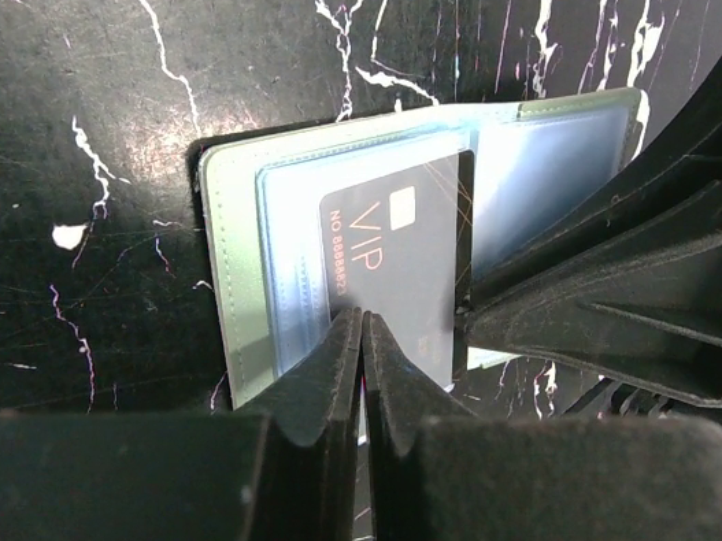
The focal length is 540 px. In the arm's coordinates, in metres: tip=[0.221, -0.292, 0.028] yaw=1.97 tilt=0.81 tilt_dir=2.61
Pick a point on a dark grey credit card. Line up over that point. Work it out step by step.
Dark grey credit card: at (396, 229)
Where the gripper would land: (327, 302)
Error right in the picture ≈ 0.016 m
Error up in the picture ≈ 0.023 m
Picture right, in the arm's axes = (cos(yaw), sin(yaw)) = (cos(1.97), sin(1.97)) = (-0.389, 0.921)
Picture up, in the arm's axes = (-sin(yaw), cos(yaw)) = (-0.921, -0.389)
Move = error right × picture right + error up × picture up = 0.016 × (-0.389, 0.921) + 0.023 × (-0.921, -0.389) = (-0.027, 0.006) m
New position = tip + move = (0.221, -0.292) + (-0.027, 0.006) = (0.194, -0.286) m
Length of the move = √((-0.027)² + 0.006²) = 0.028 m
Lined up already (within 0.02 m)? 0.028 ≥ 0.02, so no
